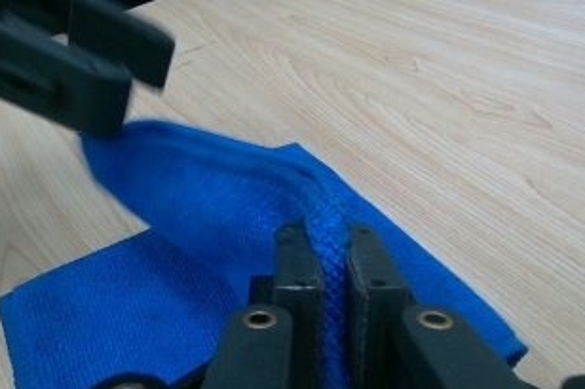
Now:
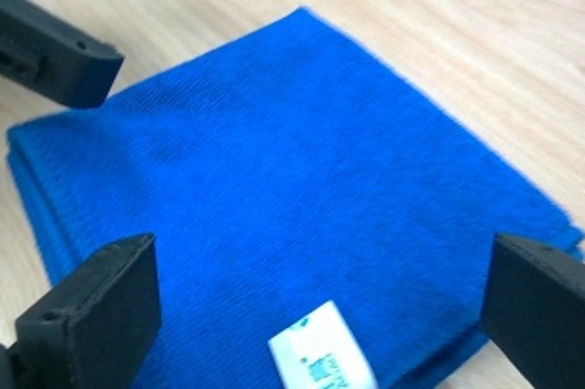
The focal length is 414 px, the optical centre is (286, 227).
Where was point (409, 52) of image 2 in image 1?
[366, 174]
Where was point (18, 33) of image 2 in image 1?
moved
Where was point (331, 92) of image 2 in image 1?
hidden
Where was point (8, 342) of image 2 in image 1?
out of view
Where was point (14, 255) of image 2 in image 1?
out of view
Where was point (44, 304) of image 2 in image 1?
on the gripper
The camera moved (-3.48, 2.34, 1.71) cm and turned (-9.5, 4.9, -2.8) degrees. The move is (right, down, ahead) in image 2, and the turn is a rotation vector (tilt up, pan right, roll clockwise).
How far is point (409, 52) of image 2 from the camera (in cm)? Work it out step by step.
In image 1: (366, 174)
Lens distortion: small
Corrected for the turn = (366, 174) rotated by (9.5, -4.9, 2.8) degrees = (336, 107)
Shift in x = 336 - 409 = -73 px
Pixels from centre = 336 - 286 = 50 px
Depth = (focal length * move right - pixels from centre * move ahead) / shift = (414 * (-3.48) - 50 * 1.71) / (-73) = (-1440.72 - 85.5) / (-73) = -1526.22 / (-73) = 20.9 cm
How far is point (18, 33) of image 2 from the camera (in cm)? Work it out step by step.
In image 1: it moved, so can't triangulate
Depth: about 11.2 cm
